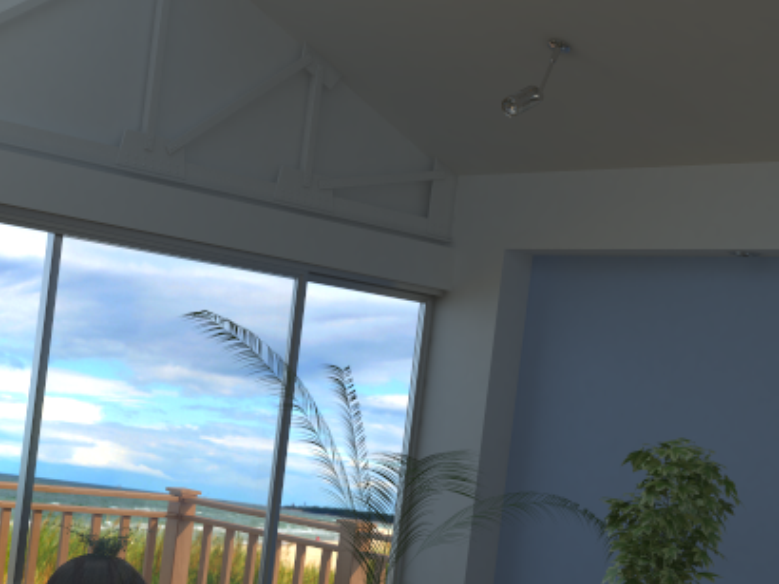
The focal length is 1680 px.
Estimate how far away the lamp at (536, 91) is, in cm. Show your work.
Edges: (567, 41), (507, 117)
Real size ≈ 37.4 cm
Size in the image = √((567 − 507)² + (117 − 41)²) = 97 px
Depth = focal length × real size / size in the image = 1680 × 37.4 / 97 = 647.8 cm
